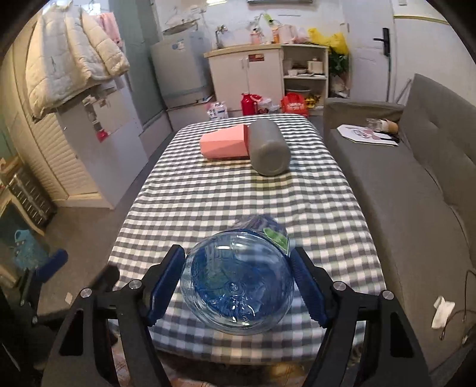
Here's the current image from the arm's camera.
Which of the grey cylinder @ (270, 153) or the pink box @ (227, 143) is the shorter distance from the camera? grey cylinder
Give me the direct distance from the pink box @ (227, 143) to the grey cylinder @ (270, 153). In m, please. Round it. Number only. 0.10
Give your best guess for how wide the grey cylinder @ (270, 153) is. In m, please. Round it. Number only. 0.06
